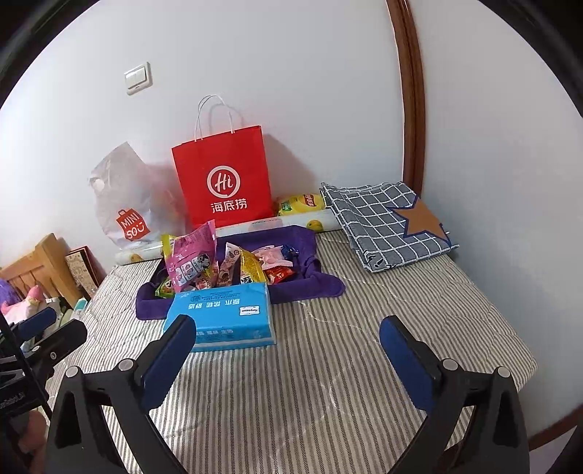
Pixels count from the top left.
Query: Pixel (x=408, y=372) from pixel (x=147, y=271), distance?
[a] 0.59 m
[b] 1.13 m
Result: a
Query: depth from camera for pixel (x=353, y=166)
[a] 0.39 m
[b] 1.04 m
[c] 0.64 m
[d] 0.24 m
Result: c
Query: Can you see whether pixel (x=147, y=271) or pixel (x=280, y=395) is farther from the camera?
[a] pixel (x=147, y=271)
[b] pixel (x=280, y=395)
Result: a
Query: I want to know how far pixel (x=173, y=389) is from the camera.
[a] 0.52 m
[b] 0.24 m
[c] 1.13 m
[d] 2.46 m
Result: b
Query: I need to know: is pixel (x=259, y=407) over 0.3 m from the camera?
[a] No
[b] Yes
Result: a
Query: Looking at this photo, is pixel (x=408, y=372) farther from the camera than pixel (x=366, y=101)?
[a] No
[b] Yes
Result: a
